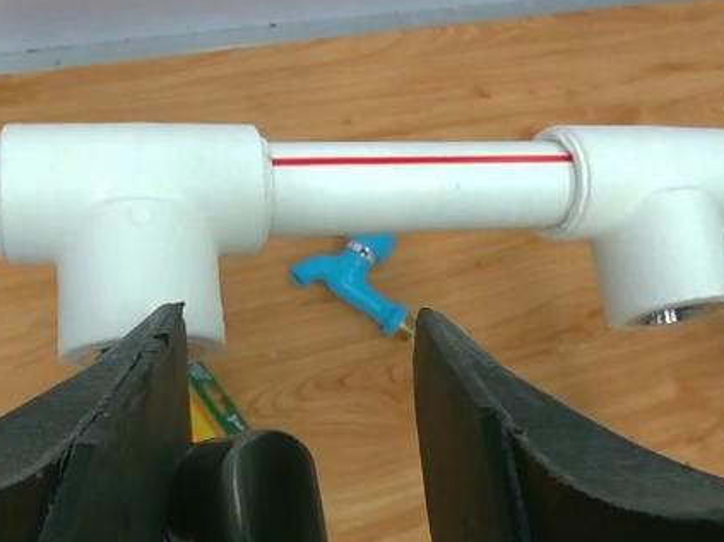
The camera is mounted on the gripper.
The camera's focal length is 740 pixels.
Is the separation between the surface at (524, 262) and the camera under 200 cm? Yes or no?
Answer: Yes
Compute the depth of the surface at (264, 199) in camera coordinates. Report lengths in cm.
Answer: 17.4
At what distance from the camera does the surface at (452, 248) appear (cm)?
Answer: 65.7
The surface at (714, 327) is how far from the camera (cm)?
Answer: 70.0
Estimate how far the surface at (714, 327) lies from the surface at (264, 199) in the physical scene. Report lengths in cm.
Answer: 63.2
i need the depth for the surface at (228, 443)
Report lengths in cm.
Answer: 12.7
